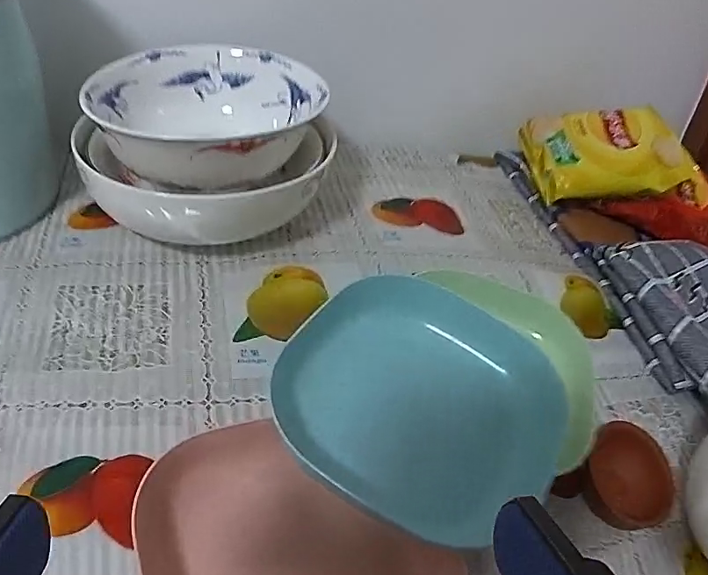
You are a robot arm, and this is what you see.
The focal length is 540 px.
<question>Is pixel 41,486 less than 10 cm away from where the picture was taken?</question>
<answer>no</answer>
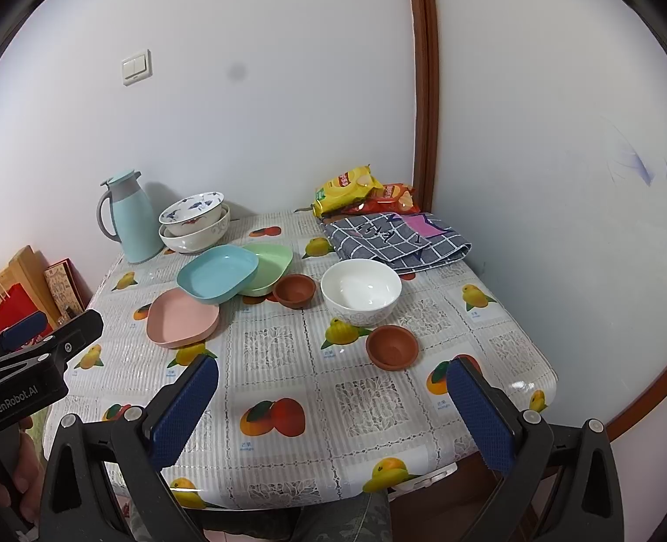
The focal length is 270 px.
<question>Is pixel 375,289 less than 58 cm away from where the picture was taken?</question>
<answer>yes</answer>
